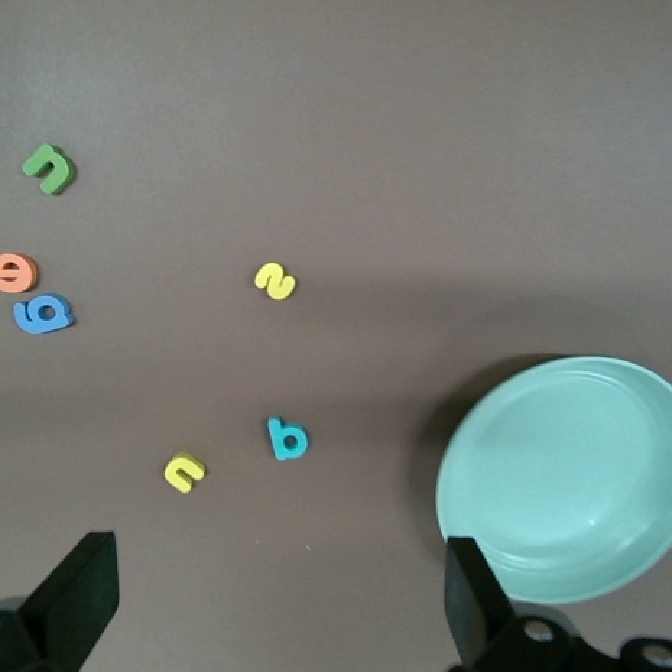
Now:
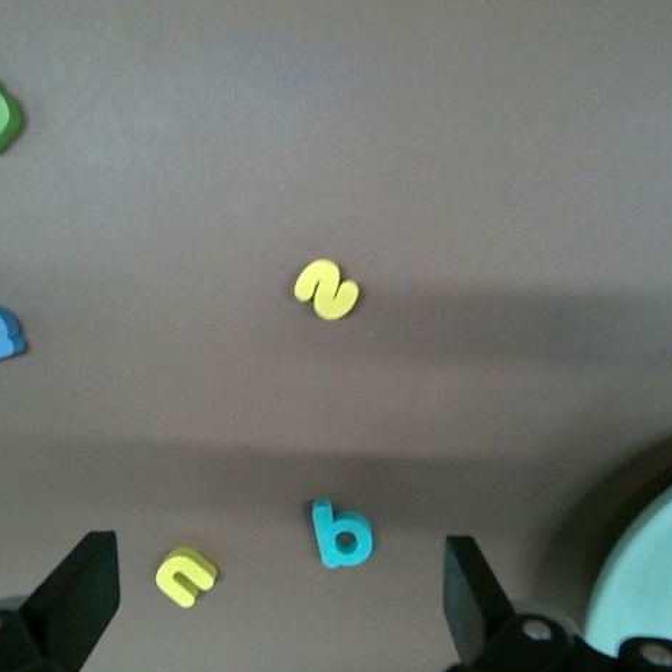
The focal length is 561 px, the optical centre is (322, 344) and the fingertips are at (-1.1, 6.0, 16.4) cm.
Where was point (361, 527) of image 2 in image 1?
[300, 432]
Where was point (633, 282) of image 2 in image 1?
[465, 271]
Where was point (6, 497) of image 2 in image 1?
[59, 424]
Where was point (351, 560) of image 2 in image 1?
[294, 454]
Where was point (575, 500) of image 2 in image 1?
[433, 409]
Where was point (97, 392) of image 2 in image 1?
[123, 349]
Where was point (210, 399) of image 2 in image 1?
[199, 352]
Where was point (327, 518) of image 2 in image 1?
[277, 426]
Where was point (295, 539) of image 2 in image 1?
[256, 442]
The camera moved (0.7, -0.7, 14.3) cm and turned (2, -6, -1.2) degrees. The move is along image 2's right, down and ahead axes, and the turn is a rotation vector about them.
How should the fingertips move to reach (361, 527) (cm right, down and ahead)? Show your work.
Match in image 1: (300, 432)
Lens distortion: small
Corrected for the turn = (300, 432) rotated by (-2, 6, 1.2) degrees = (357, 452)
Shift in y = 452 - 527 = -75 px
Pixels from centre = 452 - 344 = 108 px
Depth = (focal length * move down - pixels from centre * move ahead) / shift = (561 * (-0.7) - 108 * 14.3) / (-75) = (-392.7 - 1544.4) / (-75) = -1937.1 / (-75) = 25.8 cm
Right of the camera = (x - centre x) * depth / focal length = (361 - 322) * 25.8 / 561 = 1.8 cm
Down from the camera = (y - centre y) * depth / focal length = (527 - 344) * 25.8 / 561 = 8.4 cm
Offset = (right, down, depth) - fingertips = (1.8, 8.4, 25.8) - (-1.1, 6.0, 16.4) = (2.9, 2.4, 9.4) cm
Between the fingers? no
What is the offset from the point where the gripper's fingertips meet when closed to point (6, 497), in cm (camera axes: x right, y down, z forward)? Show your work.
Match in image 1: (59, 424)
Lens distortion: small
Corrected for the turn = (59, 424) rotated by (-2, 6, 1.2) degrees = (125, 436)
Shift in x = 125 - 6 = 119 px
Pixels from centre = 125 - 322 = -197 px
Depth = (focal length * move right - pixels from centre * move ahead) / shift = (561 * 0.7 - (-197) * 14.3) / 119 = (392.7 - (-2817.1)) / 119 = 3209.8 / 119 = 27.0 cm
Right of the camera: about -15.4 cm
Down from the camera: about 7.5 cm
Offset = (right, down, depth) - fingertips = (-15.4, 7.5, 27.0) - (-1.1, 6.0, 16.4) = (-14.3, 1.5, 10.6) cm
Between the fingers? no
